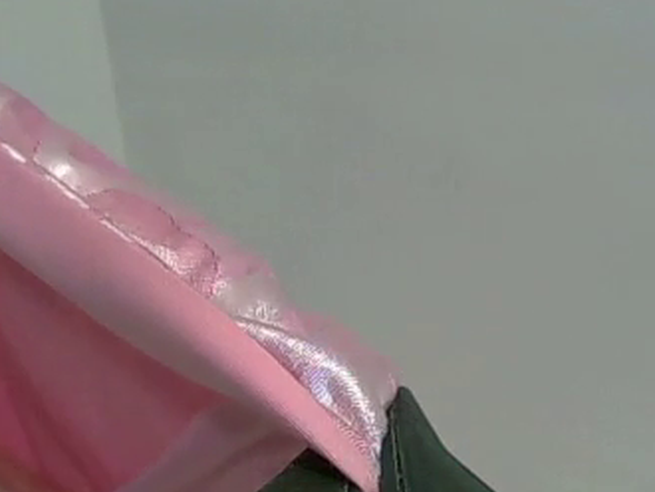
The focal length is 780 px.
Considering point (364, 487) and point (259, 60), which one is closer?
point (364, 487)

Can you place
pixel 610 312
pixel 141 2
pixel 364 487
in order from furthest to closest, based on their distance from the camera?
pixel 141 2
pixel 610 312
pixel 364 487

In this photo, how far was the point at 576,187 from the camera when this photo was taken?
62.8cm

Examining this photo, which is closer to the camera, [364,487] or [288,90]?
[364,487]

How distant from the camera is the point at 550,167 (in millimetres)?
637

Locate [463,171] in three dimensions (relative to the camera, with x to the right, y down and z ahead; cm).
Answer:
(12.2, -6.6, 69.5)

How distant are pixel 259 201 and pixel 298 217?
58 millimetres

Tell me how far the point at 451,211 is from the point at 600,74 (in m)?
0.19

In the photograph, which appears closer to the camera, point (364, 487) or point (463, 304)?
point (364, 487)

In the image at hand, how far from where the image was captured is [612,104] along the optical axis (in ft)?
1.92

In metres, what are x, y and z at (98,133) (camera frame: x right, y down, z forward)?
(-0.291, -0.142, 1.027)

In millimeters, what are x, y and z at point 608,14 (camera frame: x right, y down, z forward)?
(207, -170, 567)

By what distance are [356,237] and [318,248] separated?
0.191 ft

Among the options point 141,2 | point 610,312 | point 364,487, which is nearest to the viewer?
point 364,487

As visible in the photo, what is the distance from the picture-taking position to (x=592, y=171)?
614mm

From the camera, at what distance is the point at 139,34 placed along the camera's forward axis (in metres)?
0.92

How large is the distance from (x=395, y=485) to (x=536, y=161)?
1.914 feet

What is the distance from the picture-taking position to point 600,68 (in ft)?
1.91

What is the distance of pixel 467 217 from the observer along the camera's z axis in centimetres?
70.8

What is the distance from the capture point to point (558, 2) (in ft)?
1.93

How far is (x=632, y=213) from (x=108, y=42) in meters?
0.66

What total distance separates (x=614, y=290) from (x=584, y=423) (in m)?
0.14

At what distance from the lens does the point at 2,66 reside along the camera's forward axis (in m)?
0.93
